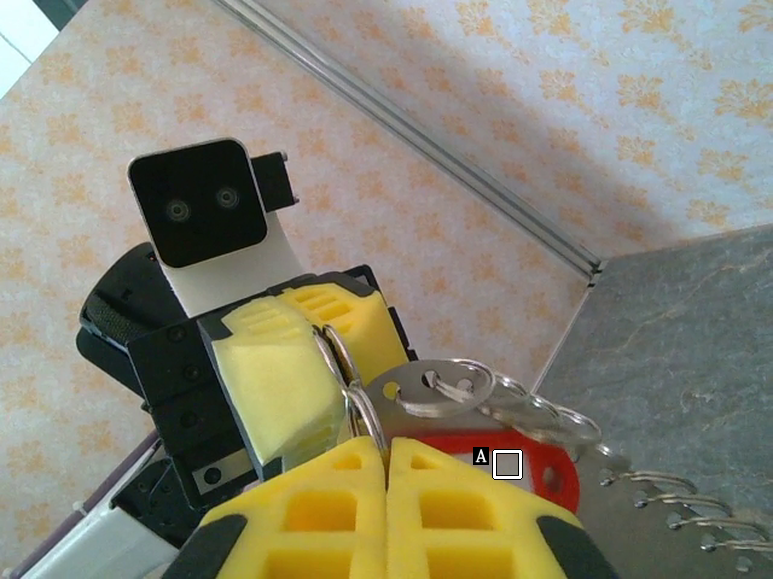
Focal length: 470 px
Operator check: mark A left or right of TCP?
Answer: right
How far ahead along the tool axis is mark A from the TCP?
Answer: around 1.3cm
